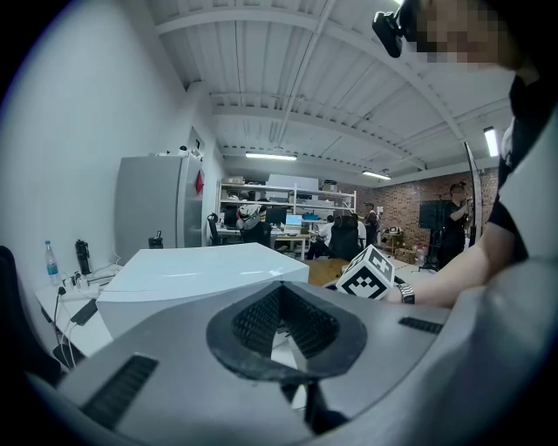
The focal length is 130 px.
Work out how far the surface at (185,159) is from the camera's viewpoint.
68.7 centimeters

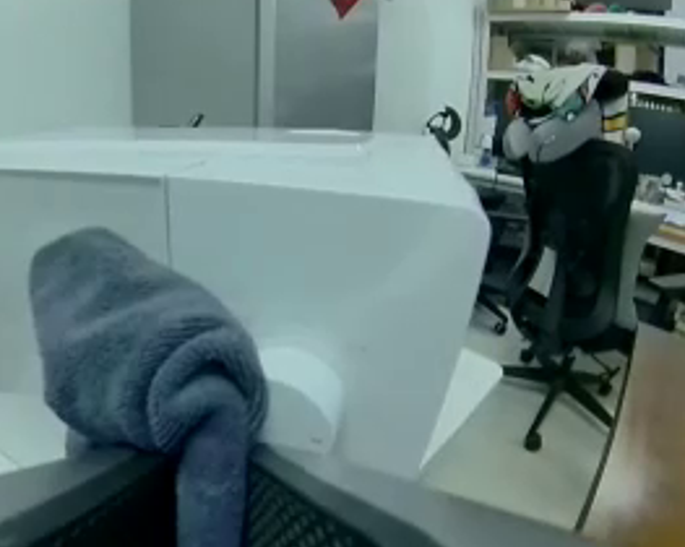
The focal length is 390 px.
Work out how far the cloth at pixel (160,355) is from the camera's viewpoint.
8.6 centimeters

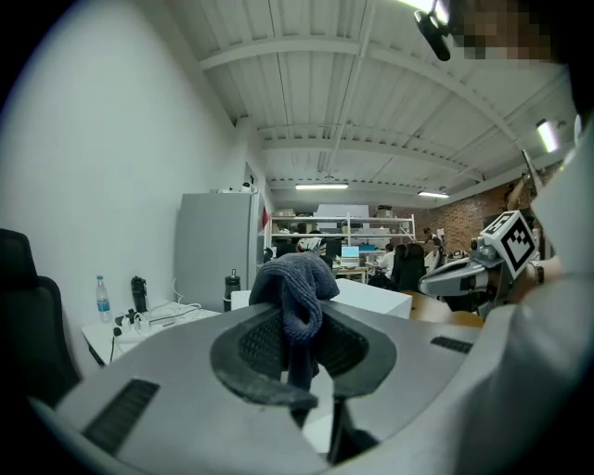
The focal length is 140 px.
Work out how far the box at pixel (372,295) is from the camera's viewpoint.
36.7 centimeters

